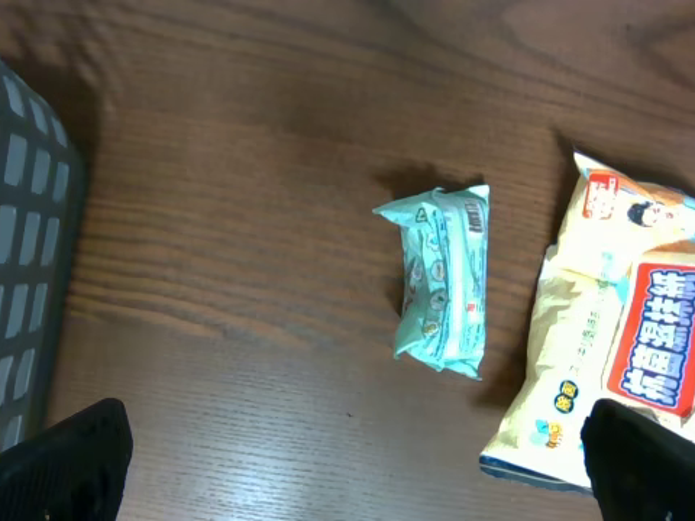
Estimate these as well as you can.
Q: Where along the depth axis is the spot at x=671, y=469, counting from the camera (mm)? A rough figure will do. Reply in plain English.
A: The depth is 67 millimetres.
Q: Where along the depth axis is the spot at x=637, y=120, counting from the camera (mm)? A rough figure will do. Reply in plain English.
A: The depth is 335 millimetres.
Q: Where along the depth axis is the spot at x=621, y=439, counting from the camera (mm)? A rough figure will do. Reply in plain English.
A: The depth is 78 millimetres.
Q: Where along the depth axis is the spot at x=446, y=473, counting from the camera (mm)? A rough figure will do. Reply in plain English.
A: The depth is 313 millimetres.
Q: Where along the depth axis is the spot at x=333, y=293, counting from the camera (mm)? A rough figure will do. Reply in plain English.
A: The depth is 317 millimetres.
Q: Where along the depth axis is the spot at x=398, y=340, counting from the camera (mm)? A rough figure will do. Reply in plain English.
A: The depth is 282 millimetres.
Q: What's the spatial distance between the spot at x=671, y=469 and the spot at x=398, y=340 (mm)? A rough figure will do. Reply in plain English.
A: About 217 millimetres, straight-line.
